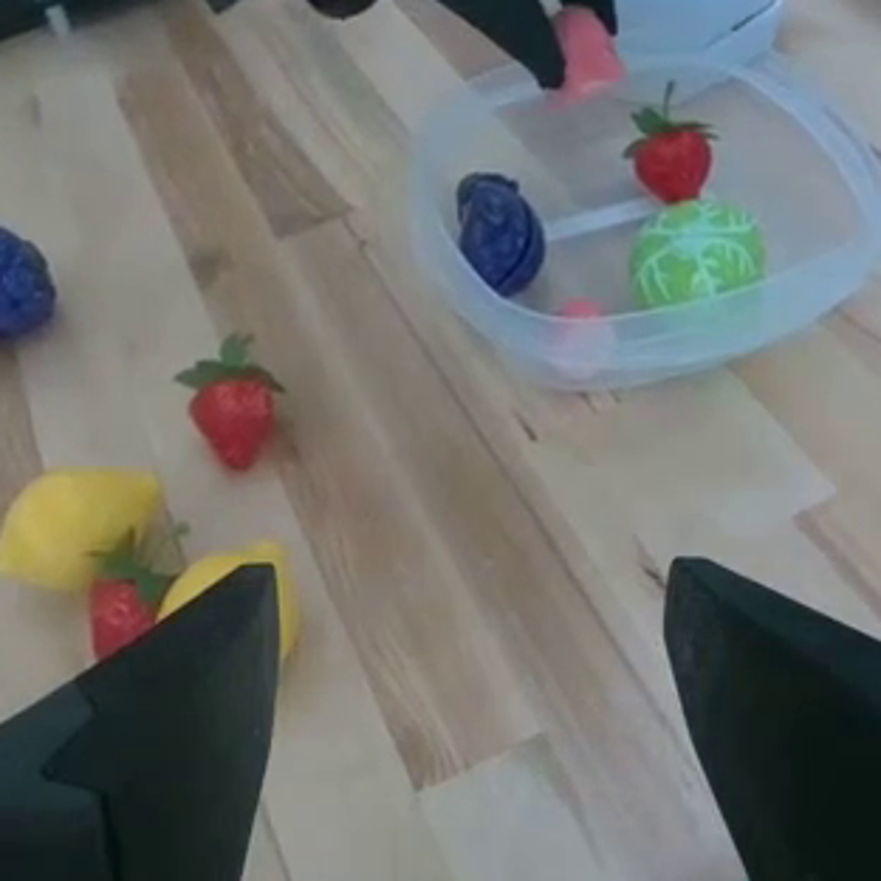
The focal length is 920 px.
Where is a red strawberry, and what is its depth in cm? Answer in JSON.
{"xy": [230, 405], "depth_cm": 34.8}
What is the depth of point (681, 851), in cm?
26.0
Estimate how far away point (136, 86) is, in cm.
54.0
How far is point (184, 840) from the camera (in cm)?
7.2
